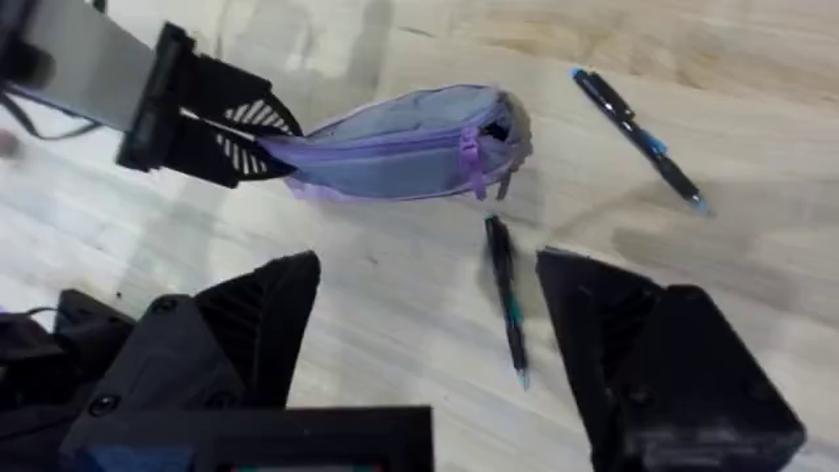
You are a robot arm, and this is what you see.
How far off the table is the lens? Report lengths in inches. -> 15.9 inches
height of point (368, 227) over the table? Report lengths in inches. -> 0.0 inches
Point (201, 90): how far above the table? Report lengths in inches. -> 5.1 inches
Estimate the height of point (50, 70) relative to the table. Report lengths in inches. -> 9.6 inches
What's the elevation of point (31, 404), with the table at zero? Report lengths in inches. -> 4.8 inches
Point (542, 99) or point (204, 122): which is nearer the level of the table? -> Point (542, 99)
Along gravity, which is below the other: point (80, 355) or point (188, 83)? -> Point (80, 355)
